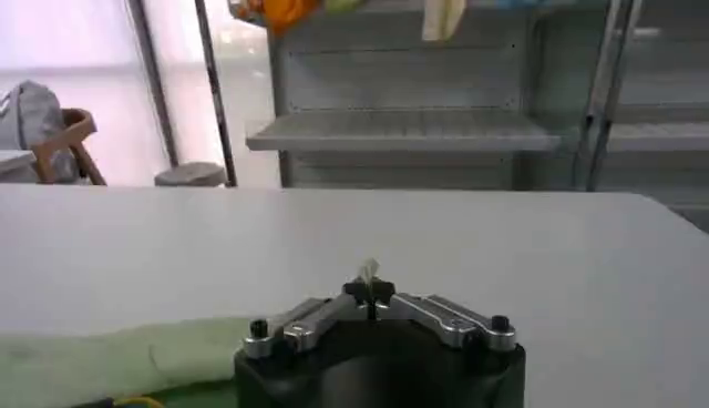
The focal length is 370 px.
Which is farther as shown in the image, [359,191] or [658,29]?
[658,29]

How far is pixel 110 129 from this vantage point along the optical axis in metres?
1.88

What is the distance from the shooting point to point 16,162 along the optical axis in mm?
812

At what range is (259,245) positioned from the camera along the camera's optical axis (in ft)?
1.36

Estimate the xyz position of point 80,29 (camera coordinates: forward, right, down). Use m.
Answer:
(1.673, -1.284, -0.835)

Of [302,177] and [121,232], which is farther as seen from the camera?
[302,177]

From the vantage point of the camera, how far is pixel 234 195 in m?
0.55

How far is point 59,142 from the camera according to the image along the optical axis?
1.32 meters

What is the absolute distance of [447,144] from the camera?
1.03 m

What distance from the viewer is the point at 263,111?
1633mm

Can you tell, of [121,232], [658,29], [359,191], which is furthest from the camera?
[658,29]

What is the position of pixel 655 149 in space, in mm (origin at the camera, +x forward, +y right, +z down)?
(972, 793, -165)

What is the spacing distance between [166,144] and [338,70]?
1025 mm

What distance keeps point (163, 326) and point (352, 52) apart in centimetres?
121.0

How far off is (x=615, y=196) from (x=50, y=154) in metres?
1.66

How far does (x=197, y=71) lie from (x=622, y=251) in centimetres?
174.7

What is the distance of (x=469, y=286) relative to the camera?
1.097ft

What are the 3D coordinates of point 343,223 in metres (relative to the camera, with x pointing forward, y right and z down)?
(0.456, -0.019, 0.015)

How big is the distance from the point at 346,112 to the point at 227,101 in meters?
0.63

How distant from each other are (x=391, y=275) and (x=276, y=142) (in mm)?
844

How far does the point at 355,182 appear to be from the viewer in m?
1.49

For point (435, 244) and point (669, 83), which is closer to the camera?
point (435, 244)

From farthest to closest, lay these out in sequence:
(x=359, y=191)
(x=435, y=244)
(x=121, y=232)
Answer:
(x=359, y=191), (x=121, y=232), (x=435, y=244)
